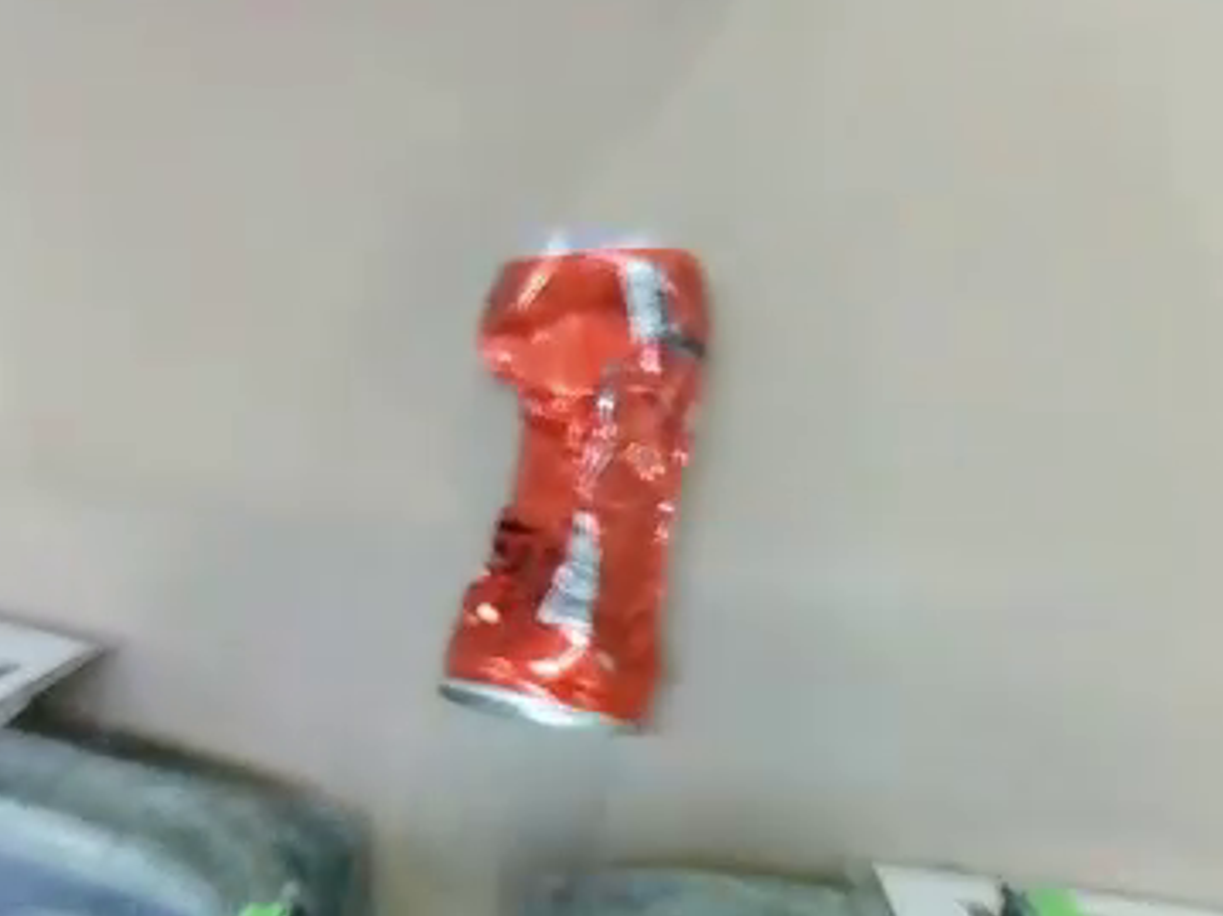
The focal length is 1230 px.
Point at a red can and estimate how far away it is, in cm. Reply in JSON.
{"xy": [574, 495], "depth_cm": 29.8}
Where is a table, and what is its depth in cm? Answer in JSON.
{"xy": [1177, 437], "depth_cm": 33.2}
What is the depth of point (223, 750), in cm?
33.2
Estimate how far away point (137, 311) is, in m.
0.344
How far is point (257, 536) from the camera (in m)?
0.337
